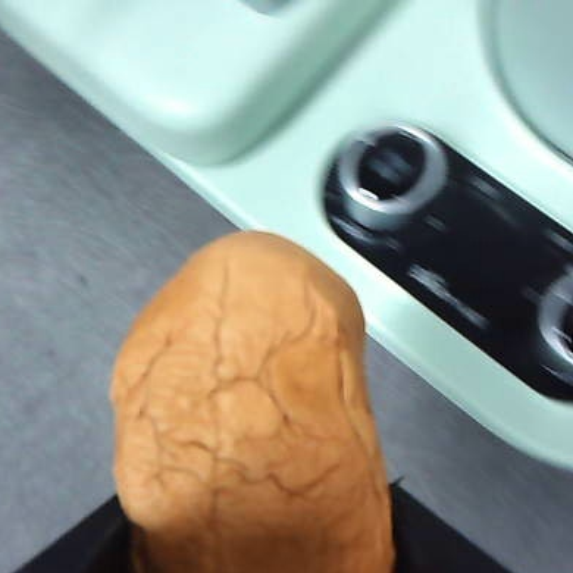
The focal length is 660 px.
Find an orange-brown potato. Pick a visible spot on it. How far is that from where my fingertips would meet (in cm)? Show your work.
Where the fingertips would meet: at (262, 509), depth ≈ 12.3 cm
Orange-brown potato: at (250, 470), depth ≈ 10.5 cm
Ahead = object depth - fingertip depth = 10.5 - 12.3 = -1.8 cm
Right of the fingertips ≈ -0.2 cm
Down from the fingertips ≈ -1.1 cm
Straight-line distance = sqrt(ahead^2 + right^2 + down^2) = sqrt((-1.8)^2 + (-0.2)^2 + (-1.1)^2) = 2.1 cm
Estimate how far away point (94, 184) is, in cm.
32.8
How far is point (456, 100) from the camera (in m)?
0.246
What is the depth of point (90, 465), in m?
0.306
